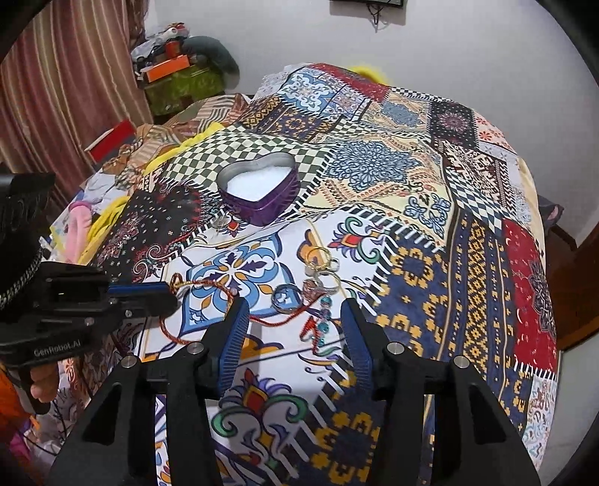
the jewelry at (283, 291) aperture needed (millimetres): 21
lens-to-patchwork bedspread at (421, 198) distance (millimetres): 207
distance camera to the jewelry at (283, 291) (millimetres): 161
